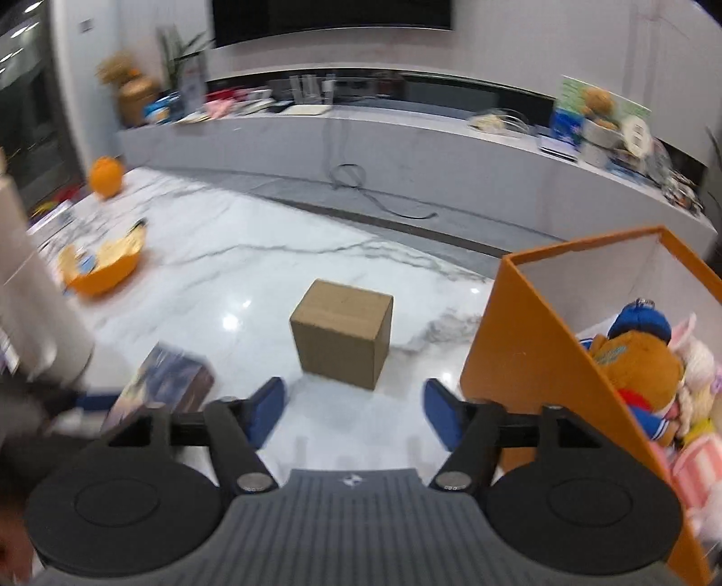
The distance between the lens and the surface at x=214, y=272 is 34.7 cm.
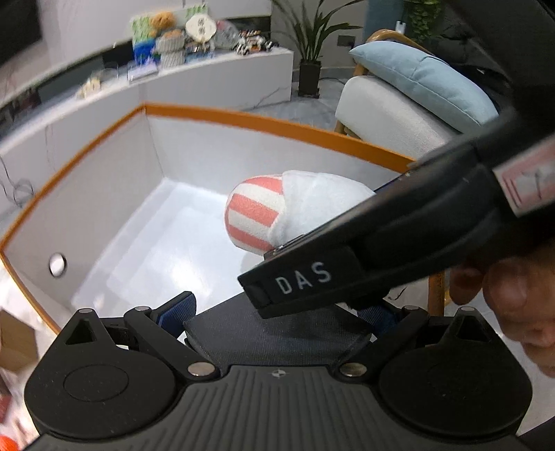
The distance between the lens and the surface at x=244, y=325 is 11.3 cm.
